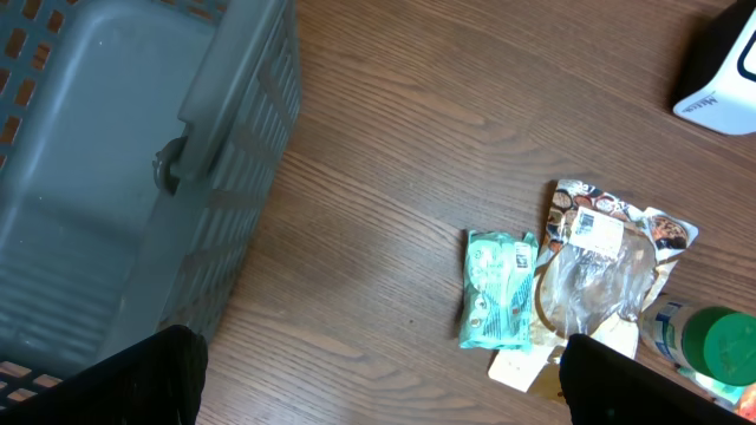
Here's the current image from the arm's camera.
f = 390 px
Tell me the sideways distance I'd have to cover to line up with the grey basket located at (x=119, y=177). I'd say 25.5 cm to the left.
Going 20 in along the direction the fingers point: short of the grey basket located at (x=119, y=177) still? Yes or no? No.
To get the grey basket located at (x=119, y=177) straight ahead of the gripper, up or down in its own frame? Shift down.
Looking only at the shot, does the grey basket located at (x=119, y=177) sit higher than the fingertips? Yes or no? Yes.
